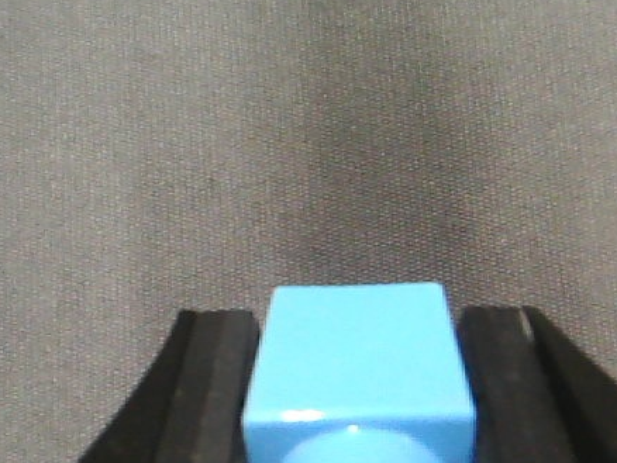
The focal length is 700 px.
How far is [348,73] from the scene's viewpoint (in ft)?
0.839

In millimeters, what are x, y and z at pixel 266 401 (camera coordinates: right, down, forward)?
(-5, 20, 84)

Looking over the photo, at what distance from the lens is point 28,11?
0.269m

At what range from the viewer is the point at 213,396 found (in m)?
0.090

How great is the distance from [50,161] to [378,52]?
0.128m

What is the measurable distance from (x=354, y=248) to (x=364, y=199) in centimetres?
1.8

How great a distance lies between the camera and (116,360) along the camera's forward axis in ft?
0.845

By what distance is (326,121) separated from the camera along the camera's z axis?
0.256 m

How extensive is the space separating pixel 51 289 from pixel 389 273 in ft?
0.400

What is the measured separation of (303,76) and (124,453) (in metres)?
0.195

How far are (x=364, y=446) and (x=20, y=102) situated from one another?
23.1cm

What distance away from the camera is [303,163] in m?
0.256

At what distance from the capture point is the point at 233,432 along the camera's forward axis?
0.084 meters

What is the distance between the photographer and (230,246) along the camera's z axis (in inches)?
10.09

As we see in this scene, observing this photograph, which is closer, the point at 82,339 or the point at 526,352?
the point at 526,352

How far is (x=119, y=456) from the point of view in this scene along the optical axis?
0.265 ft

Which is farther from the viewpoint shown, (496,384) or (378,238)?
(378,238)

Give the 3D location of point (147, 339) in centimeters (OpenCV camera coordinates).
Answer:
(-5.7, 3.8, 25.7)

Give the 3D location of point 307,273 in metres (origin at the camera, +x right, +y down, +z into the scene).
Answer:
(0.000, 0.015, 0.253)

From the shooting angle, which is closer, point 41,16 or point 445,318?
point 445,318
